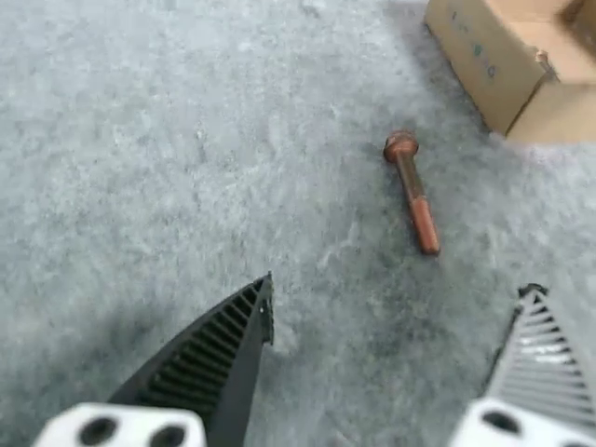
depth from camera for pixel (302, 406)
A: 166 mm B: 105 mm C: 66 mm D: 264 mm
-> A
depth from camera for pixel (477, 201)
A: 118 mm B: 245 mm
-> B
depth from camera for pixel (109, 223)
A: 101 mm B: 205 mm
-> B
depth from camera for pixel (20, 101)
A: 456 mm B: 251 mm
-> B
